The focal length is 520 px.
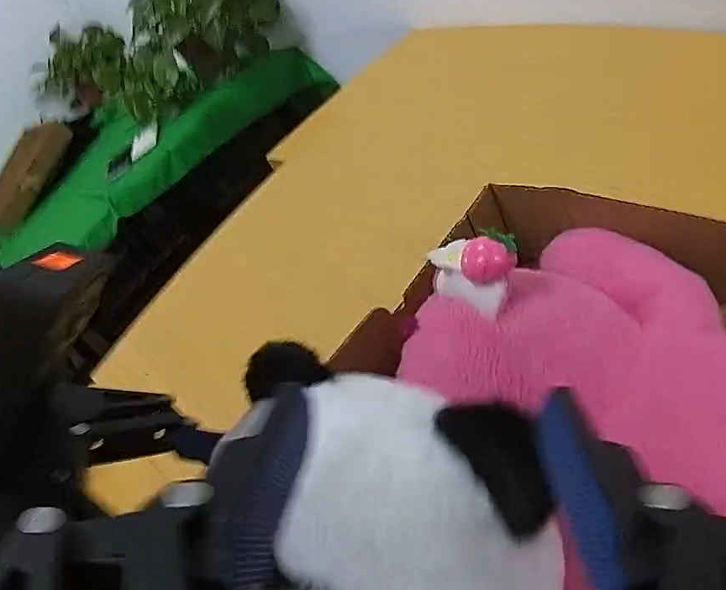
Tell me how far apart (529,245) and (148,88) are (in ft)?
3.599

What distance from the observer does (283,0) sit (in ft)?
3.408

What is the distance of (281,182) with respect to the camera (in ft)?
2.257

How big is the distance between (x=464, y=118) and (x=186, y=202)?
34.00 inches

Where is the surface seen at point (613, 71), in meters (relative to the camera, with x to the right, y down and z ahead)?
(0.306, -0.275, 0.539)

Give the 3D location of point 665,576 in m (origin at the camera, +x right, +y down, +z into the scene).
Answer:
(0.046, 0.047, 0.063)

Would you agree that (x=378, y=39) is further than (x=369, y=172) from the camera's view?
Yes

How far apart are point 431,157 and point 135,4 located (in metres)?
0.994

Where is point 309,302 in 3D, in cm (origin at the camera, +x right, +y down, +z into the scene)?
(-5.2, 0.7, 50.2)

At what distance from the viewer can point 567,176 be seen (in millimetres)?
456

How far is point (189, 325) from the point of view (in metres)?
0.565

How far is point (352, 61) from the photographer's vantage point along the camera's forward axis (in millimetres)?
1073

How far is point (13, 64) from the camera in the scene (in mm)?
1636

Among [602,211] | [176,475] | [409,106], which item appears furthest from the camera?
[409,106]

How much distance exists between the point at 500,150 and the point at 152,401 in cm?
43.2

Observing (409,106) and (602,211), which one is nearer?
(602,211)

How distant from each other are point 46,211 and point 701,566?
144.6 centimetres

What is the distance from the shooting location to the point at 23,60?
1660 mm

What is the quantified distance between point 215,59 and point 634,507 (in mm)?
1178

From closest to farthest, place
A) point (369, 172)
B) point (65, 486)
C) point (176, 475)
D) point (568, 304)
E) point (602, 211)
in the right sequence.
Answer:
point (65, 486) < point (568, 304) < point (602, 211) < point (176, 475) < point (369, 172)

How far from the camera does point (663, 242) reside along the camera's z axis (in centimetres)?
29.3

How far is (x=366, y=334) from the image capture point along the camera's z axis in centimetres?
34.0

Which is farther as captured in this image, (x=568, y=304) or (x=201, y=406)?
(x=201, y=406)
